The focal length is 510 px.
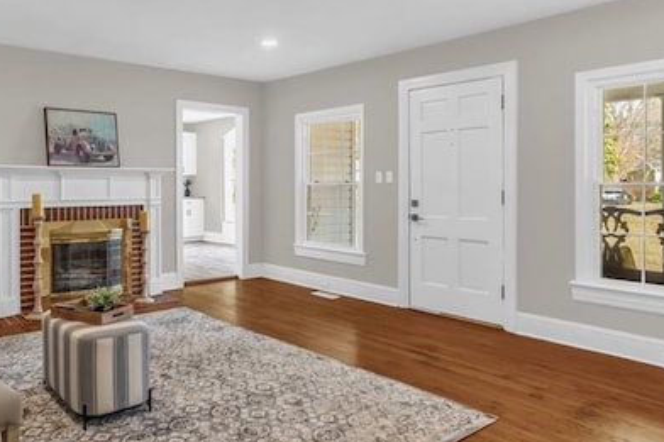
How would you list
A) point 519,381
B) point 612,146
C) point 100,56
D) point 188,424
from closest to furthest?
point 188,424, point 519,381, point 612,146, point 100,56

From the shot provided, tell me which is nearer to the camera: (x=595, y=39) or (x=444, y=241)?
(x=595, y=39)

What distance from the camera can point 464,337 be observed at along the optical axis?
4.45 meters

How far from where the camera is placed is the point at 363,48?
5.07 meters

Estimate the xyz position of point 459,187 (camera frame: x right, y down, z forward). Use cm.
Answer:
(114, -33, 494)

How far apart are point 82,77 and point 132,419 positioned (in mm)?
3775

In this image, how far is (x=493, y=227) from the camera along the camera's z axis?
186 inches

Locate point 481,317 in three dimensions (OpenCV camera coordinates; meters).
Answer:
(1.29, 0.85, 4.86)

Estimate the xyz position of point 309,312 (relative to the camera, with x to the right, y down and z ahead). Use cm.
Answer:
(-26, 89, 506)

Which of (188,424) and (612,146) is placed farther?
(612,146)

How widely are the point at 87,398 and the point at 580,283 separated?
3600 mm

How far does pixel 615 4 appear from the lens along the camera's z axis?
3.98m

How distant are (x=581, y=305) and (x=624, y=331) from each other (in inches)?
12.0

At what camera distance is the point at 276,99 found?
6.52m

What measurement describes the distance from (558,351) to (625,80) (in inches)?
80.8

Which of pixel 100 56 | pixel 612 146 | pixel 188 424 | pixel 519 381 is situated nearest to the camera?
pixel 188 424

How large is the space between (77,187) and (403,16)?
3.49 meters

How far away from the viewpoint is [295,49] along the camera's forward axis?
5008 millimetres

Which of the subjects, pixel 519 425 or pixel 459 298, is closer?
pixel 519 425

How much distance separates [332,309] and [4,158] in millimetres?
3541

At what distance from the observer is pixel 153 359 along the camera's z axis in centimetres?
347

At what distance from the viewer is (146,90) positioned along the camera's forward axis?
5457 millimetres

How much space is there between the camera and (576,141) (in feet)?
13.8
